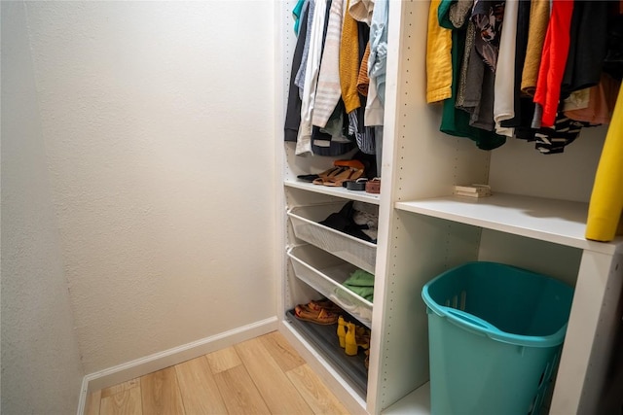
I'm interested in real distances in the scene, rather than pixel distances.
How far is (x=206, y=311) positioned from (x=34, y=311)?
2.40 ft

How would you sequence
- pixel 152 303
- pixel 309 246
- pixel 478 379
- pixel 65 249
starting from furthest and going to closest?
pixel 309 246
pixel 152 303
pixel 65 249
pixel 478 379

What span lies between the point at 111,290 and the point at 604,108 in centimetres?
162

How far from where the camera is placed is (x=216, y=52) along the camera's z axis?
120 centimetres

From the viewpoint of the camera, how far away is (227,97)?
125 centimetres

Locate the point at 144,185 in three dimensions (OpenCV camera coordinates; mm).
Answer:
(-676, -91, 1135)

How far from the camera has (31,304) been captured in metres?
0.68

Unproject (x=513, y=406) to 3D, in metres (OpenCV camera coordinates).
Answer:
(0.51, 0.50, 0.70)

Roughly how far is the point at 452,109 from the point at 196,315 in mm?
1352

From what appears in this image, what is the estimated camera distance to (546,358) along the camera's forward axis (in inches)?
25.7

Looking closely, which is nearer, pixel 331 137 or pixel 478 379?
pixel 478 379

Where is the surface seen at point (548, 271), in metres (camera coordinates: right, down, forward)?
(0.82, 0.22, 0.97)

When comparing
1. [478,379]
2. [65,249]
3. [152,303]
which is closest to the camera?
[478,379]

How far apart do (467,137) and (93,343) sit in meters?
1.61

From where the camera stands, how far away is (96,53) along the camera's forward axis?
3.23ft

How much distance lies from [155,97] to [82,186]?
0.43 m

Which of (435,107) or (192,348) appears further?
(192,348)

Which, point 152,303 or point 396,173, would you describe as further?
point 152,303

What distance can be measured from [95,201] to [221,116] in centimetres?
60

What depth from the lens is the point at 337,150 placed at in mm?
1346

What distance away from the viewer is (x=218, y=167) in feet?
4.20

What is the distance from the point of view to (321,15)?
1.06 m

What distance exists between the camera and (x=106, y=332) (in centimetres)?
115
